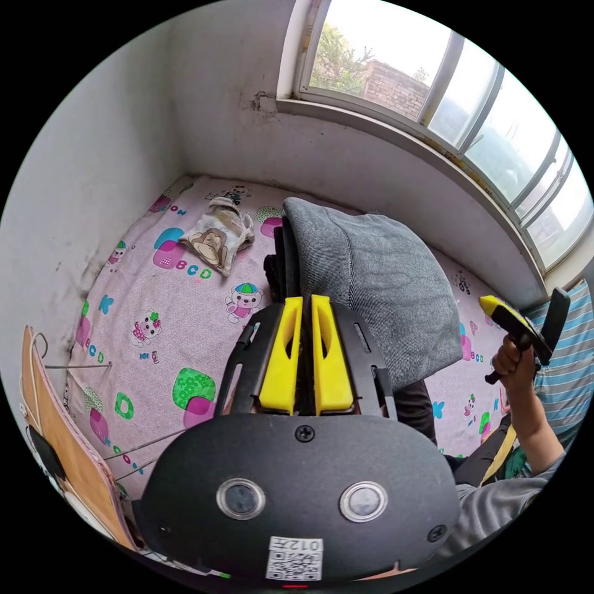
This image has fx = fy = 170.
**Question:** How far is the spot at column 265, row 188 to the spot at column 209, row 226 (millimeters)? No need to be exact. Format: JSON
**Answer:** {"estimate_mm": 374}

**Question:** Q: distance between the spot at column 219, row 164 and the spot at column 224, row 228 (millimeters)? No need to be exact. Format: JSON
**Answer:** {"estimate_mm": 469}

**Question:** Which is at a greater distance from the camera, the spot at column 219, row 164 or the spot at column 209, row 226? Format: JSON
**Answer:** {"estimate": "spot at column 219, row 164"}

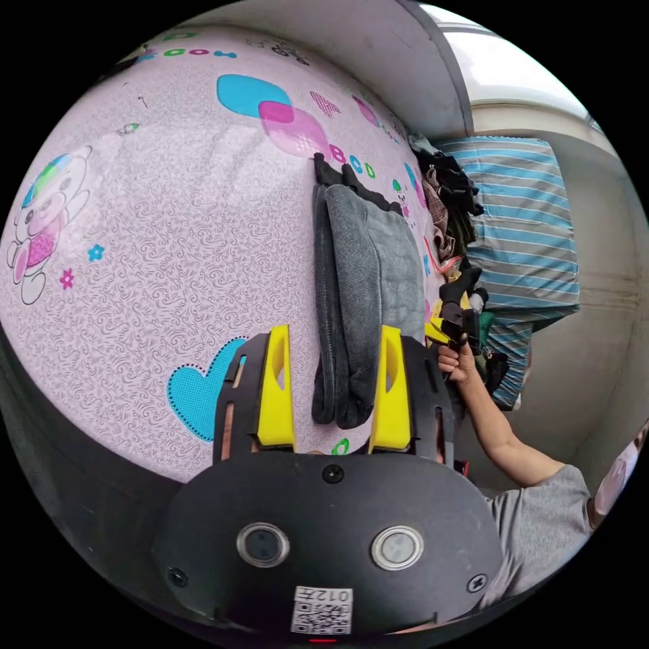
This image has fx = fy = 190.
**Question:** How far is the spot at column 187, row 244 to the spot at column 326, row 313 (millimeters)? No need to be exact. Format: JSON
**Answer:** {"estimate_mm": 145}

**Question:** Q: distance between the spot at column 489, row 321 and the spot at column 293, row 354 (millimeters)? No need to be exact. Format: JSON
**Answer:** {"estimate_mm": 1378}

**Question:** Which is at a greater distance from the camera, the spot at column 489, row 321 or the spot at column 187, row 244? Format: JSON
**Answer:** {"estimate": "spot at column 489, row 321"}

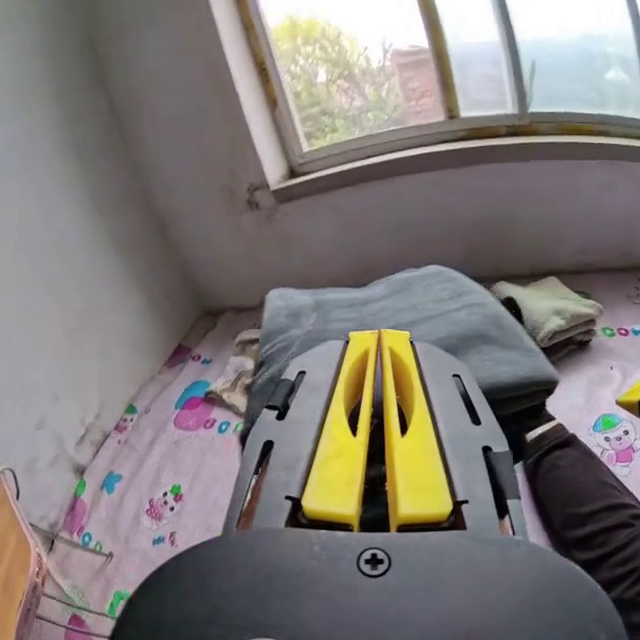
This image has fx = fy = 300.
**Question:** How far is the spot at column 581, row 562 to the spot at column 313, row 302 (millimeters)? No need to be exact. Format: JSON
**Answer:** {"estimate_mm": 489}

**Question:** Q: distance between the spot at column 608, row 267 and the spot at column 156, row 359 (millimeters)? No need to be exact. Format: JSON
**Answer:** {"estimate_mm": 1686}

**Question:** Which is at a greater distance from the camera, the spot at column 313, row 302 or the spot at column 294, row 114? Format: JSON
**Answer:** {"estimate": "spot at column 294, row 114"}

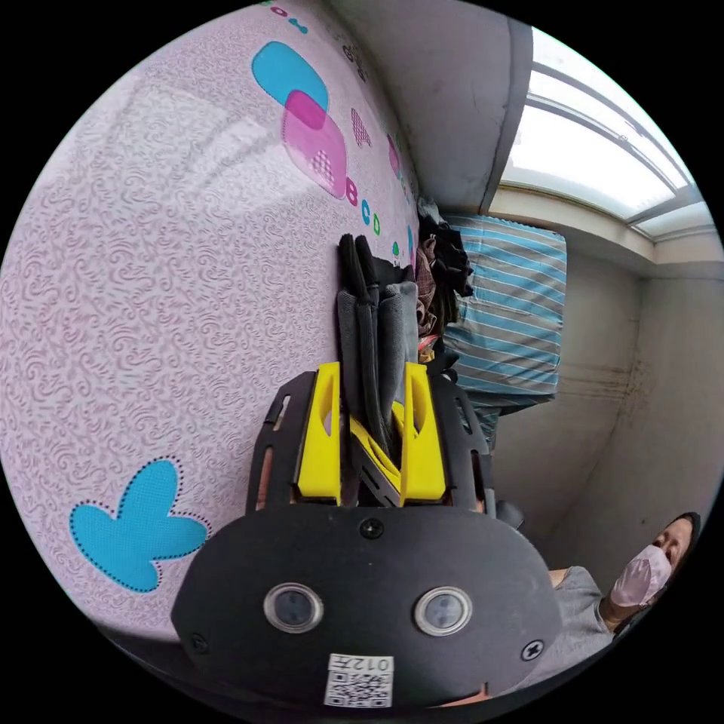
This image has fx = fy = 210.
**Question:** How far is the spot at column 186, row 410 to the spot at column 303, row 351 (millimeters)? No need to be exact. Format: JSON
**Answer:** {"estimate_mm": 113}

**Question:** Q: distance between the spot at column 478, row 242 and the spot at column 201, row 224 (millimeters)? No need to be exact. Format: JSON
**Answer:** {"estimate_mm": 1437}

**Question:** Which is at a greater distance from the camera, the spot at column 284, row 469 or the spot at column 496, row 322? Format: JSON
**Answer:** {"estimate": "spot at column 496, row 322"}

